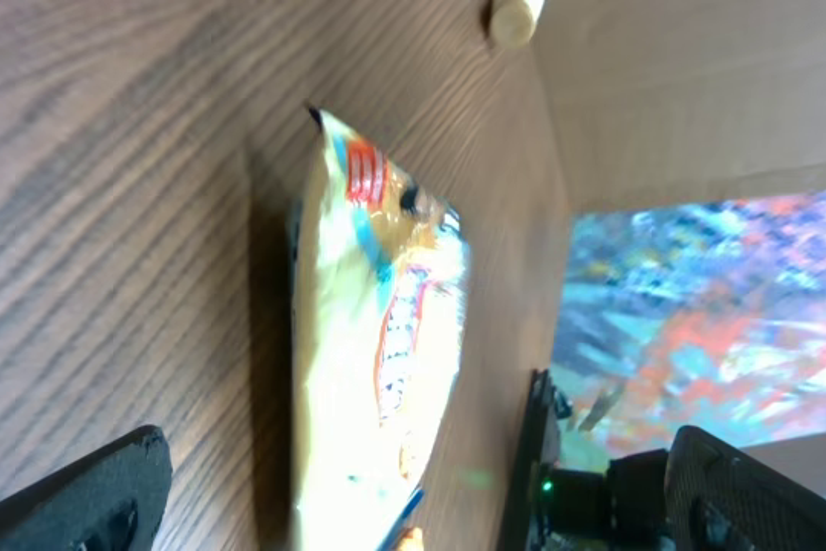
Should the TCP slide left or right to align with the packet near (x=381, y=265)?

The answer is left.

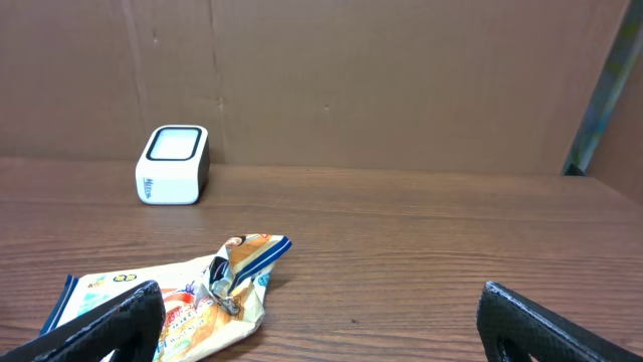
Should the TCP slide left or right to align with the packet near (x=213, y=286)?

The answer is left.

